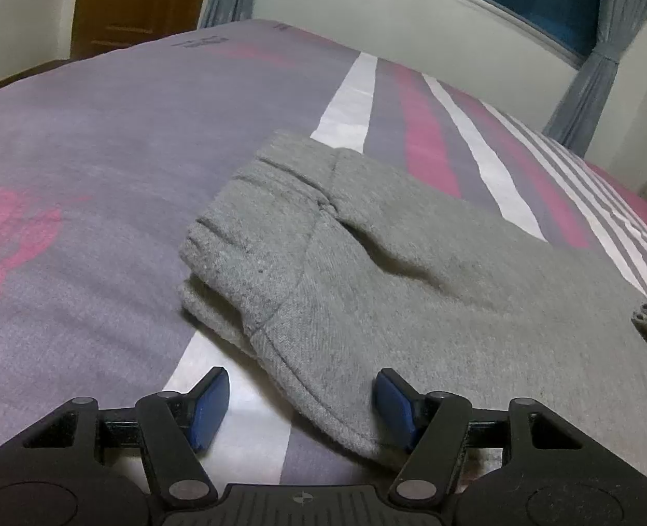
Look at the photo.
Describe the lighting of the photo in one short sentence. The scene is lit by soft, fairly even indoor light.
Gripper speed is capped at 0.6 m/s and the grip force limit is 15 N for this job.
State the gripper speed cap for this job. 0.6 m/s
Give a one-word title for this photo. Laundry
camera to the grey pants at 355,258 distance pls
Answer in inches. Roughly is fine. 6 inches
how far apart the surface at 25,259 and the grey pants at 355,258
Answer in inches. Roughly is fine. 6 inches
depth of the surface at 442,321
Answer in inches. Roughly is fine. 7 inches
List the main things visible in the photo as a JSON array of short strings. ["grey garment", "striped bedspread", "gripper", "curtains", "window", "wooden door", "wall"]
